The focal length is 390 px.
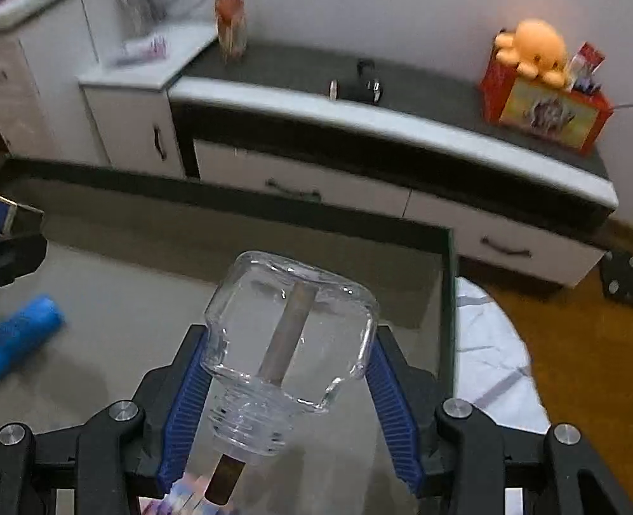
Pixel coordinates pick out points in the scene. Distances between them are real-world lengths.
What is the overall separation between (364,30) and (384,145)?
38.6 centimetres

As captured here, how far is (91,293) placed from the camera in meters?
0.199

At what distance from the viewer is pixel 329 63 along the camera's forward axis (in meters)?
0.969

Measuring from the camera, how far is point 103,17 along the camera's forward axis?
85.0 cm

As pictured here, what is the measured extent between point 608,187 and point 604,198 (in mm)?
56

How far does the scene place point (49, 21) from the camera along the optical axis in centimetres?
67.4

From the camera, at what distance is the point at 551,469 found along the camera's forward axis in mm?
58

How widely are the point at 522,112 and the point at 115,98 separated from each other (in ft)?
3.440

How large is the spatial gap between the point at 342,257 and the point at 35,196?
203 mm

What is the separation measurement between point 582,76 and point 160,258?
110.4 centimetres

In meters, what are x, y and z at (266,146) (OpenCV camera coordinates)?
(-0.123, -0.275, 0.942)

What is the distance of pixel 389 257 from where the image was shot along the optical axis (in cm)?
19.3

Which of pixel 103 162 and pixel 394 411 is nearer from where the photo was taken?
pixel 394 411

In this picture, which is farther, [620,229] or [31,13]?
[620,229]

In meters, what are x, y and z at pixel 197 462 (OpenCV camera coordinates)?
(-0.050, 0.091, 0.150)

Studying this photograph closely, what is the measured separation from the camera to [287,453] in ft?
0.531

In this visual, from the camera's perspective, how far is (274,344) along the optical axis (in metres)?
0.111

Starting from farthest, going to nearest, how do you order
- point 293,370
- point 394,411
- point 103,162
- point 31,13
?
point 103,162 → point 31,13 → point 293,370 → point 394,411

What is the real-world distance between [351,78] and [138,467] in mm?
1007

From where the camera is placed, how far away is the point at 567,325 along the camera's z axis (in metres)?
0.991

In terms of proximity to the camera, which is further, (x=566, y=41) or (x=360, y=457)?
(x=566, y=41)

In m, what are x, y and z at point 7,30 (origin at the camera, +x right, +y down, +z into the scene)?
(-0.709, -0.525, 0.580)

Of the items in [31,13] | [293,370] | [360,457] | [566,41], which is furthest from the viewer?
[566,41]
